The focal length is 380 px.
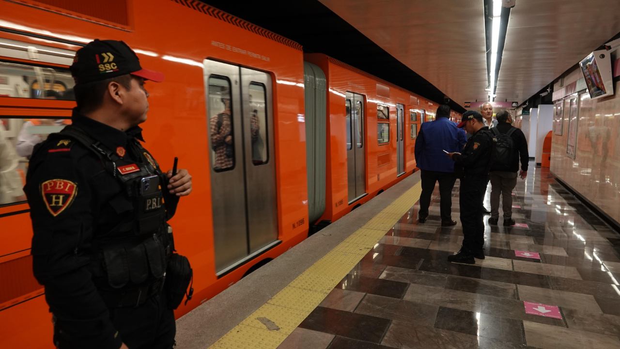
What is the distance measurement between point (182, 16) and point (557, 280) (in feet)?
13.8

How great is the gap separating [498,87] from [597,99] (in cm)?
776

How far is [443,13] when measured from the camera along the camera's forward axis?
5090mm

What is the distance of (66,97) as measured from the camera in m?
2.10

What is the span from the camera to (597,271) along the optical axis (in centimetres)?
408

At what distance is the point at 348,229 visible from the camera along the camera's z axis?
550 centimetres

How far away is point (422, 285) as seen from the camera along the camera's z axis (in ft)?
12.1

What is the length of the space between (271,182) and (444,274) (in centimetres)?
210

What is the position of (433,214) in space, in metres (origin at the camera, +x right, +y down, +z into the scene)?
(2.17, 0.70, 6.64)

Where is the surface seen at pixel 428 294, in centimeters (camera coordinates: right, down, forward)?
(109, 110, 346)

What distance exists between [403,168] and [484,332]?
8.92 m

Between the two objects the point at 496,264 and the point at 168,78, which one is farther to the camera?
the point at 496,264

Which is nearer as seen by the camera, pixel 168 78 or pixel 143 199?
pixel 143 199

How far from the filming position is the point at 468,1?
459cm

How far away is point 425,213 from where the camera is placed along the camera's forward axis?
6117mm

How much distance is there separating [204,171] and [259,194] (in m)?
1.04

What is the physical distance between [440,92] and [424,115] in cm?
737

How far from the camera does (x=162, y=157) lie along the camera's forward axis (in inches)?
106

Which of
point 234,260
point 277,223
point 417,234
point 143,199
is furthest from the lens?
point 417,234

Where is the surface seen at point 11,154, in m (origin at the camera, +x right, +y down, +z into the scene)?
(-1.48, -0.10, 1.89)

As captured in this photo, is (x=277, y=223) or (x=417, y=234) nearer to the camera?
(x=277, y=223)

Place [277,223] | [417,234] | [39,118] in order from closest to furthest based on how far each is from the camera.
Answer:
1. [39,118]
2. [277,223]
3. [417,234]

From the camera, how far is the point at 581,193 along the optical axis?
321 inches
